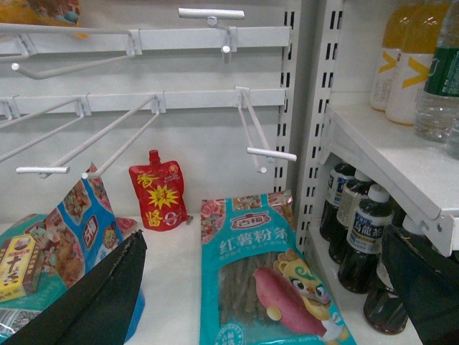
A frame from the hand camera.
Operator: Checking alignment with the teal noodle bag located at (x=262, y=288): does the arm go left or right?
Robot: right
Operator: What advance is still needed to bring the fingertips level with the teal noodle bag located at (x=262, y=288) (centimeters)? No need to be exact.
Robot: 20 cm
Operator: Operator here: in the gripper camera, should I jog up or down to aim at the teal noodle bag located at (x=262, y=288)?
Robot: down
